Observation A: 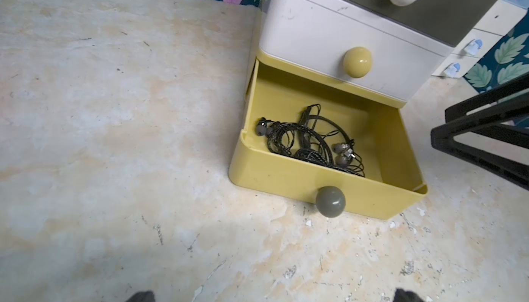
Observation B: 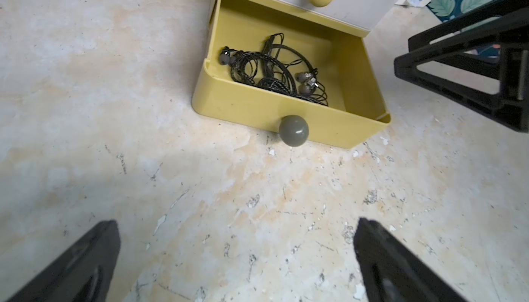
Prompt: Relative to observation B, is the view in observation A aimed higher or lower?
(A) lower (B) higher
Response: (B)

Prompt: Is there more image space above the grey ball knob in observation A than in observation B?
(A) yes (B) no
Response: (A)

